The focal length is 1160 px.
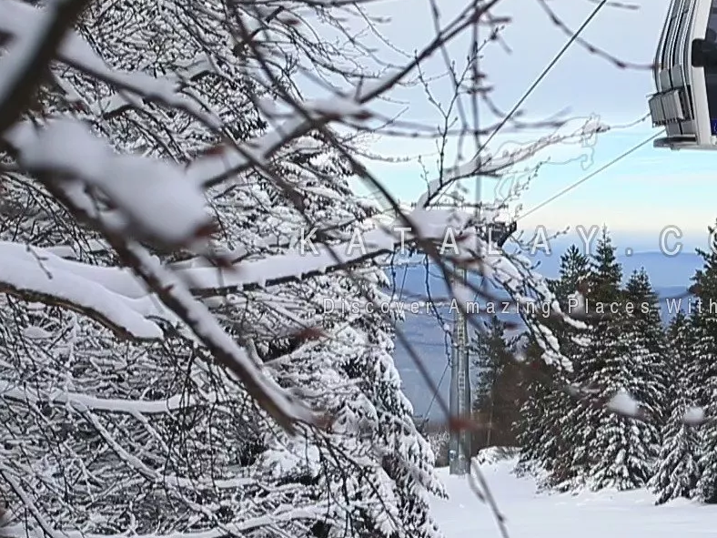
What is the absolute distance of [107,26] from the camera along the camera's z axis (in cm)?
479

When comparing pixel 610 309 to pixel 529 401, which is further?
pixel 610 309

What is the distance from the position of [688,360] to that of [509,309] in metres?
40.6

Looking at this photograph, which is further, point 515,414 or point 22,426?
point 22,426

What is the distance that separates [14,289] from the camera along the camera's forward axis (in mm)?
1972

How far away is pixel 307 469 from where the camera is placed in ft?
24.1

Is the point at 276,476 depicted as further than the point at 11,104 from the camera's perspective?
Yes

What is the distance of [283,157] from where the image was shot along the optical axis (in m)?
3.42

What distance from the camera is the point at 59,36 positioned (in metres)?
0.85

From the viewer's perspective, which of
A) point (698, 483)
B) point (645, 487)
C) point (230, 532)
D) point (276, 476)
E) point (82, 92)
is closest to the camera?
point (82, 92)

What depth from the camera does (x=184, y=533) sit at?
4.28m

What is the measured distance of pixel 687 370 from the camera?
134 feet

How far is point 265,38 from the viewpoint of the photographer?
3444 mm

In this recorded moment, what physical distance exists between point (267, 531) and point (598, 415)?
3349 mm

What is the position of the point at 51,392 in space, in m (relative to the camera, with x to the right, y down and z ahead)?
(-0.94, 0.38, 3.83)

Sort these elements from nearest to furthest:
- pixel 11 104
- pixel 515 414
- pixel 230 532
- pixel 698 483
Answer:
pixel 11 104, pixel 515 414, pixel 230 532, pixel 698 483

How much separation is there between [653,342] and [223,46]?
39931mm

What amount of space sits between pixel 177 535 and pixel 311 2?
1.97 metres

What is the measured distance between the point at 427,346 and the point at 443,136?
1.77 ft

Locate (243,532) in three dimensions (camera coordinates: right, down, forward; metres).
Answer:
(-0.48, 1.13, 5.15)

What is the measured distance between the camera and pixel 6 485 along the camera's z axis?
3.74 meters

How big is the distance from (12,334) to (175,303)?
7.48 feet

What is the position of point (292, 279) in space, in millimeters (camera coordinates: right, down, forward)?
(-130, 20, 2425)
